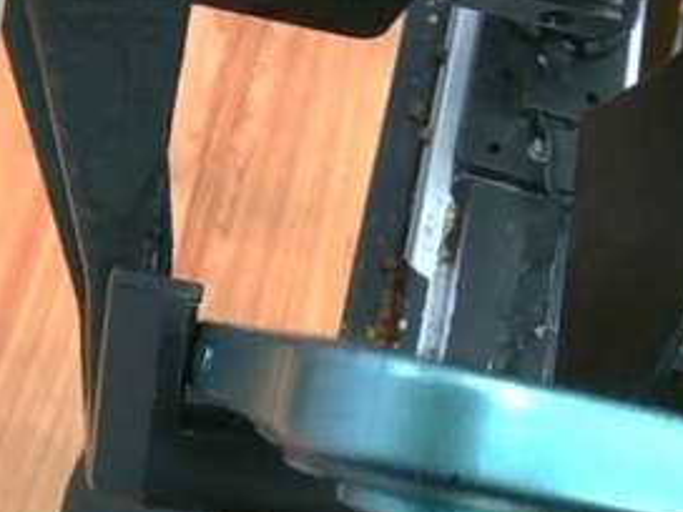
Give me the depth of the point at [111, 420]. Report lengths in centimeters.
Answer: 12.4 centimeters.
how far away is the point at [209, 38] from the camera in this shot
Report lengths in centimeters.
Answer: 48.4 centimeters.
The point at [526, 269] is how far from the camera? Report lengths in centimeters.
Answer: 46.0 centimeters.
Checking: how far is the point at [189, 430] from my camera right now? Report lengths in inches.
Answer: 4.9 inches.
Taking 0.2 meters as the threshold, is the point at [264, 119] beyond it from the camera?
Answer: Yes.
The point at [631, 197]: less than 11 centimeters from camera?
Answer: No.
